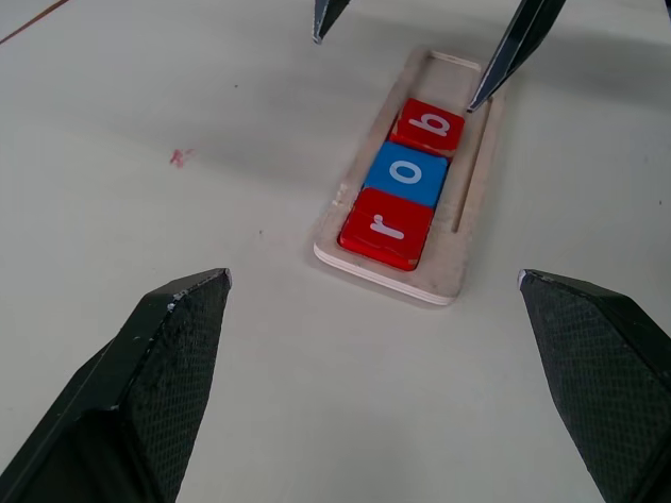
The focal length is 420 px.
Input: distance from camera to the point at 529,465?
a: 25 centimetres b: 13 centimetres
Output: b
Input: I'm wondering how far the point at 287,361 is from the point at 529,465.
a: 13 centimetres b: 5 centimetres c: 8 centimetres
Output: c
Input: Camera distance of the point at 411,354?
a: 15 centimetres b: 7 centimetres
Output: a
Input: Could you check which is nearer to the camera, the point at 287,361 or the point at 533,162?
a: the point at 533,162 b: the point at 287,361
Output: b
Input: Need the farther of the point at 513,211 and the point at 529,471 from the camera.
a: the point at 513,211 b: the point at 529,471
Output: a
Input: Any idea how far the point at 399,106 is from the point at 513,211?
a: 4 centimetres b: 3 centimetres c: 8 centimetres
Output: c
